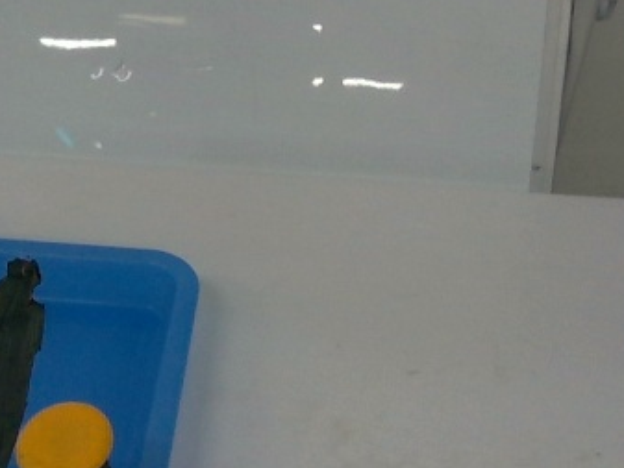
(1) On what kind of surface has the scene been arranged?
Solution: The scene is set on a plain, pale, flat surface with a glossy whitish panel behind it.
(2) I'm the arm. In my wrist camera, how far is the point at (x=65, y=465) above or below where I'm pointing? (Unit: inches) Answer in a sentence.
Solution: In the wrist view, the vertical jog that puts the tool tip in line with the point at (x=65, y=465) is 7.5 inches down.
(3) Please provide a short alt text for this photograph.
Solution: A blue tray holding a round orange-yellow object is partly visible at the lower left of a mostly empty pale surface.
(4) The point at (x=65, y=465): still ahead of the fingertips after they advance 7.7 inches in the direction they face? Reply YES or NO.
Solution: NO
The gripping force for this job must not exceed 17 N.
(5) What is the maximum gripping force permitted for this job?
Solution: 17 N
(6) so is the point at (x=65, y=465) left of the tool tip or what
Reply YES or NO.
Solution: YES
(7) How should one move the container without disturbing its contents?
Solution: Keep it level and move slowly.
